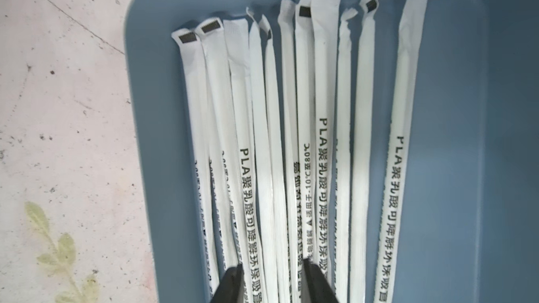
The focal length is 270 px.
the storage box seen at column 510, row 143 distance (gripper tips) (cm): 13.3
